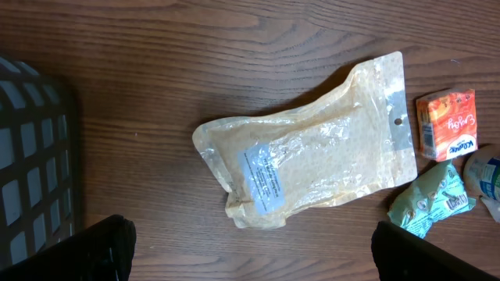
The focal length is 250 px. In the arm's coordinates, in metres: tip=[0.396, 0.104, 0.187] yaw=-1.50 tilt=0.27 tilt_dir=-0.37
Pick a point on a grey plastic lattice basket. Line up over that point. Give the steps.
Grey plastic lattice basket: at (41, 204)
Spot straight below the gripper: (230, 140)
Error right in the picture: about -0.144 m
Error up in the picture: about -0.035 m
Picture right, in the arm's axes = (cos(yaw), sin(yaw)) = (cos(-1.50), sin(-1.50)) = (0.071, -0.997)
Picture up, in the arm's axes = (-sin(yaw), cos(yaw)) = (0.997, 0.071)
Move = error right * picture right + error up * picture up = -0.144 * (0.071, -0.997) + (-0.035) * (0.997, 0.071) = (-0.045, 0.141) m
Target = tip + move = (0.396, 0.104) + (-0.045, 0.141) = (0.351, 0.245) m
Length of the move = sqrt((-0.045)^2 + 0.141^2) = 0.148 m
Lined up before the move (within 0.02 m)? 0.148 >= 0.02, so no
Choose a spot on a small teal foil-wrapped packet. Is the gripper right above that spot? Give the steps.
Small teal foil-wrapped packet: at (434, 199)
Spot straight below the gripper: (230, 140)
Error right in the picture: about 0.237 m
Error up in the picture: about -0.072 m
Picture right, in the arm's axes = (cos(yaw), sin(yaw)) = (cos(-1.50), sin(-1.50)) = (0.071, -0.997)
Picture up, in the arm's axes = (-sin(yaw), cos(yaw)) = (0.997, 0.071)
Move = error right * picture right + error up * picture up = 0.237 * (0.071, -0.997) + (-0.072) * (0.997, 0.071) = (-0.055, -0.241) m
Target = tip + move = (0.396, 0.104) + (-0.055, -0.241) = (0.341, -0.137) m
Length of the move = sqrt((-0.055)^2 + (-0.241)^2) = 0.247 m
Lined up (within 0.02 m)? 0.247 >= 0.02, so no
